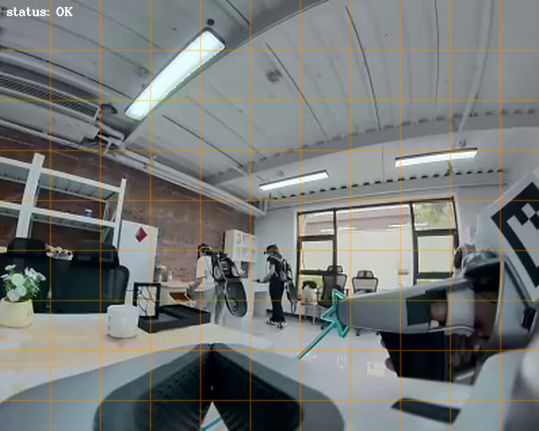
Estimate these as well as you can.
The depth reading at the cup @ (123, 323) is 0.4 metres.
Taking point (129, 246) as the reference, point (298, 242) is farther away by 3.1 metres.
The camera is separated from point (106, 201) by 2.1 metres.
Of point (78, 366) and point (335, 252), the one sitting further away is point (335, 252).
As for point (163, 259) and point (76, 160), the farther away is point (163, 259).
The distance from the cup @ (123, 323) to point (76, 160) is 2.7 metres.
